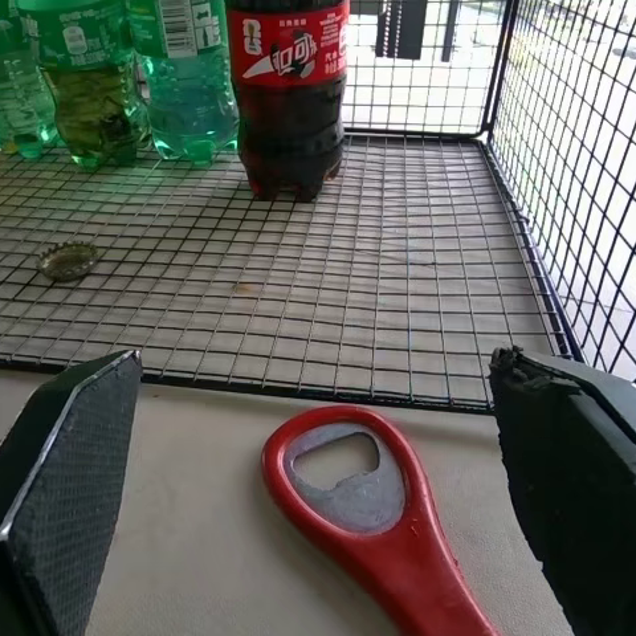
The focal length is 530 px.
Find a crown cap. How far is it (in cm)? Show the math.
Pixel: (69, 260)
Edges: (37, 263), (96, 263)
Size in pixels = 96 - 37 = 59 px
Actual size ≈ 2.9 cm
Depth = focal length * actual size / size in pixels = 530 * 2.9 / 59 = 26.1 cm
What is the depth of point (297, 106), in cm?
26.5
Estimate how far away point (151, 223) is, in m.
0.289
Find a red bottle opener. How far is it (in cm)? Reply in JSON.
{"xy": [376, 512], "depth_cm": 14.7}
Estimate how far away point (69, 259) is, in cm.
25.6
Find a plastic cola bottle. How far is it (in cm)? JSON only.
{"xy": [289, 80], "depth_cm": 25.5}
